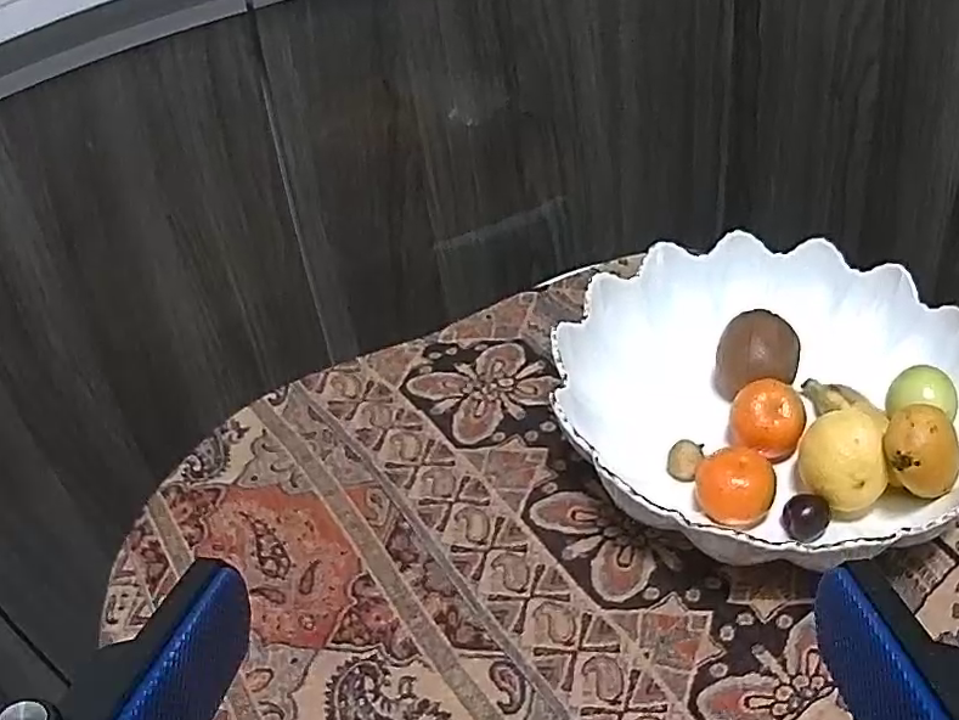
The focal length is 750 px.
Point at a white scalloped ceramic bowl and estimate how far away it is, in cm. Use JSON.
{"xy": [638, 359], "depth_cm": 49.8}
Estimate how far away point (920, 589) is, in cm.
36.5
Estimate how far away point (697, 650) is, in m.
0.35
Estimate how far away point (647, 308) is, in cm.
51.5
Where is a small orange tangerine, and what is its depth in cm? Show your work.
Location: (733, 479)
Opposite edges: (695, 487), (776, 487)
Span in pixels = 776 - 695 = 81 px
Real span ≈ 4.5 cm
Depth = focal length · real span / span in pixels = 750 · 4.5 / 81 = 41.7 cm
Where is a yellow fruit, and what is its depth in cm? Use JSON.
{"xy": [841, 453], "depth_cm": 37.8}
